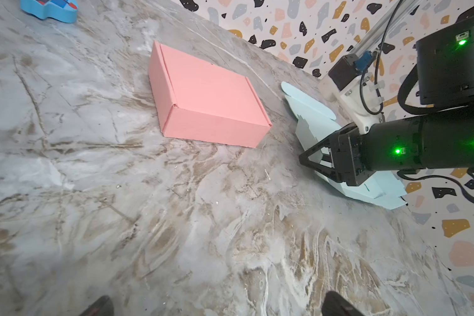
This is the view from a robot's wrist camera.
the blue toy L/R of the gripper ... left
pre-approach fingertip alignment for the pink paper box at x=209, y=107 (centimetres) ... left by 0.6, then up by 5.4
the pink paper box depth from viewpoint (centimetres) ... 25.1
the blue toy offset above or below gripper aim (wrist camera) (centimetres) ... up by 15.1
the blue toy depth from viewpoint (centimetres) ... 23.2
